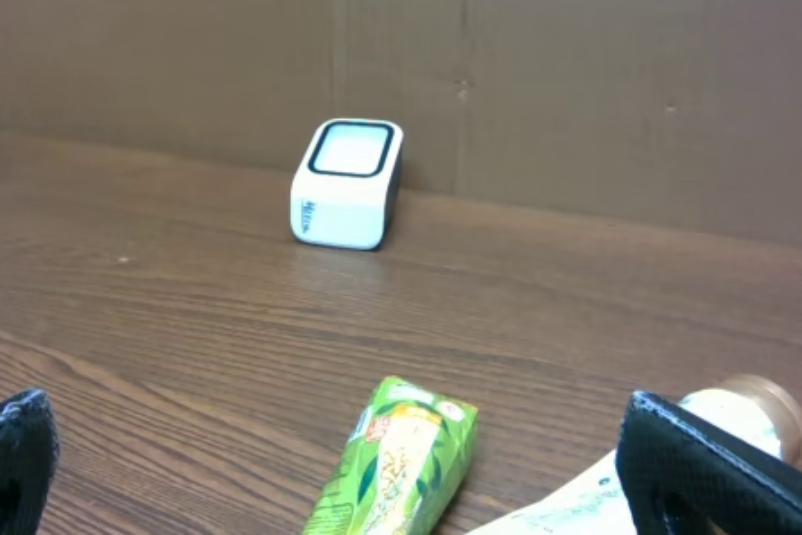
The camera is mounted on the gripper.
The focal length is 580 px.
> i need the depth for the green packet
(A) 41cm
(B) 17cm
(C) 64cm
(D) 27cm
D
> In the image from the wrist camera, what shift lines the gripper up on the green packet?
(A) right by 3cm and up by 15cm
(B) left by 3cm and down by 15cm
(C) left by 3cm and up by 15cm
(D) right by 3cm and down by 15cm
D
